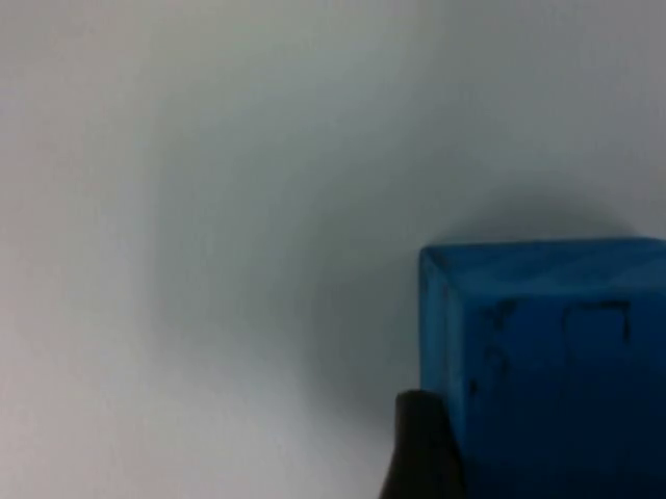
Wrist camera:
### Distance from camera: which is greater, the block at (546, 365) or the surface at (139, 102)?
The surface at (139, 102), I'd say.

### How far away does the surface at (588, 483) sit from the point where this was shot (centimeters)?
The depth is 9.1 cm.

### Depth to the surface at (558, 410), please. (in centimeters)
Somewhere near 9.0 cm.

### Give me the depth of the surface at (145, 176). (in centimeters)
Close to 13.5 cm.

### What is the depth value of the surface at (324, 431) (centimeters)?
Maybe 14.4 cm.

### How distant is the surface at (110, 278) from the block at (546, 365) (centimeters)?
Approximately 9.3 cm.

